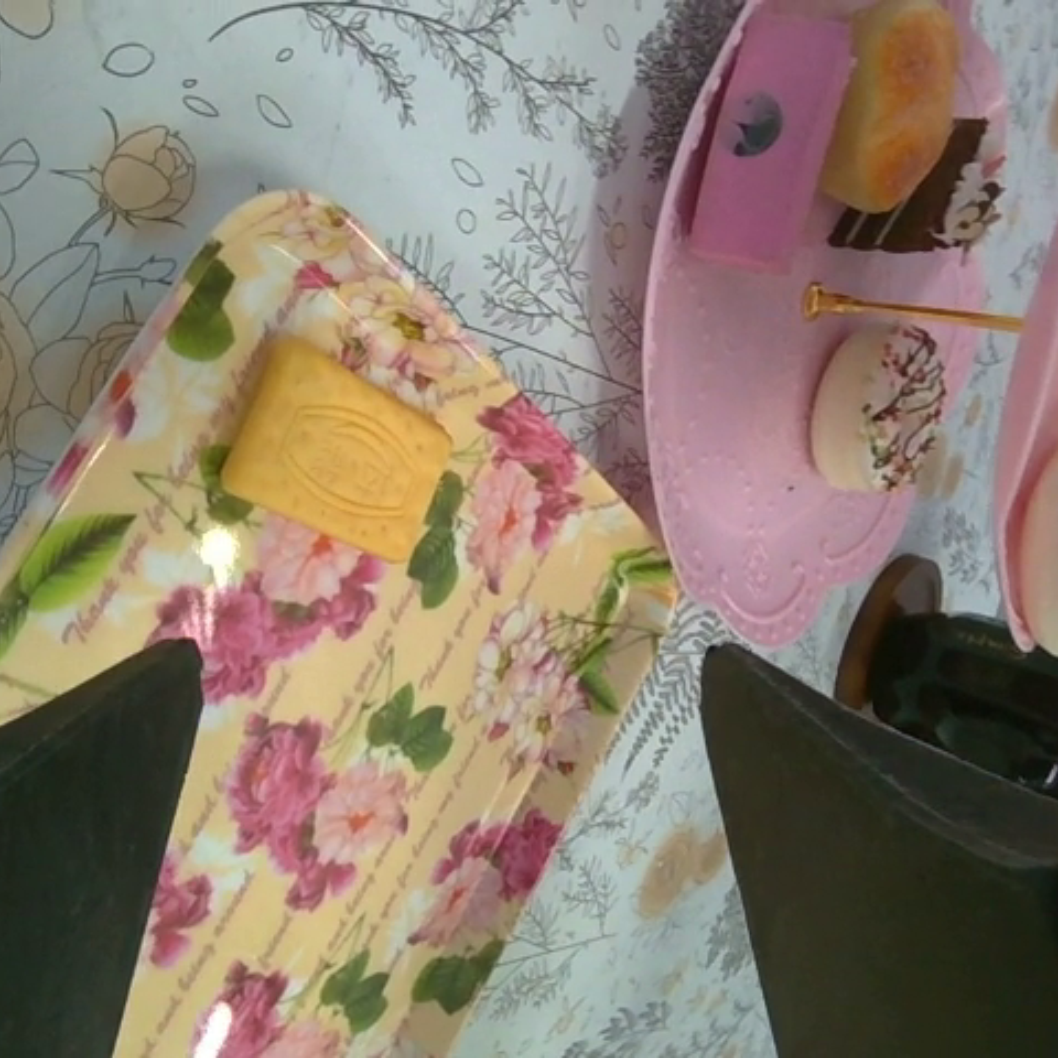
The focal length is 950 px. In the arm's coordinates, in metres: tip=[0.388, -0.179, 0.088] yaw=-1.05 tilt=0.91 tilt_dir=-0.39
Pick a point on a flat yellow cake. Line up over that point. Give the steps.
Flat yellow cake: at (333, 446)
Where the gripper would land: (194, 533)
Offset right in the image ≈ 0.032 m
Offset up in the image ≈ 0.015 m
Image right, in the arm's axes = (cos(yaw), sin(yaw)) = (cos(-1.05), sin(-1.05)) = (0.498, -0.867)
Image up, in the arm's axes = (-sin(yaw), cos(yaw)) = (0.867, 0.498)
Move = offset right · image right + offset up · image up = 0.032 · (0.498, -0.867) + 0.015 · (0.867, 0.498) = (0.029, -0.020) m
New position = tip + move = (0.388, -0.179) + (0.029, -0.020) = (0.417, -0.199) m
Distance to move = √(0.029² + (-0.020)²) = 0.035 m
Lined up to begin with (within 0.02 m)? 0.035 ≥ 0.02, so no
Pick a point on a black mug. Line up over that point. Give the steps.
Black mug: at (1003, 695)
Where the gripper would land: (194, 533)
Offset right in the image ≈ 0.368 m
Offset up in the image ≈ -0.160 m
Image right, in the arm's axes = (cos(yaw), sin(yaw)) = (cos(-1.05), sin(-1.05)) = (0.498, -0.867)
Image up, in the arm's axes = (-sin(yaw), cos(yaw)) = (0.867, 0.498)
Move = offset right · image right + offset up · image up = 0.368 · (0.498, -0.867) + (-0.160) · (0.867, 0.498) = (0.045, -0.399) m
New position = tip + move = (0.388, -0.179) + (0.045, -0.399) = (0.433, -0.578) m
Distance to move = √(0.045² + (-0.399)²) = 0.402 m
Lined up to begin with (within 0.02 m)? 0.402 ≥ 0.02, so no
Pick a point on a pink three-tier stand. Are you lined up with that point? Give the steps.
Pink three-tier stand: at (761, 439)
Where the gripper would land: (194, 533)
Offset right in the image ≈ 0.235 m
Offset up in the image ≈ -0.023 m (measured in the arm's xy plane; from this camera angle, the point appears above the landing spot)
Image right, in the arm's axes = (cos(yaw), sin(yaw)) = (cos(-1.05), sin(-1.05)) = (0.498, -0.867)
Image up, in the arm's axes = (-sin(yaw), cos(yaw)) = (0.867, 0.498)
Move = offset right · image right + offset up · image up = 0.235 · (0.498, -0.867) + (-0.023) · (0.867, 0.498) = (0.097, -0.215) m
New position = tip + move = (0.388, -0.179) + (0.097, -0.215) = (0.485, -0.394) m
Distance to move = √(0.097² + (-0.215)²) = 0.236 m
Lined up (within 0.02 m)? 0.236 ≥ 0.02, so no
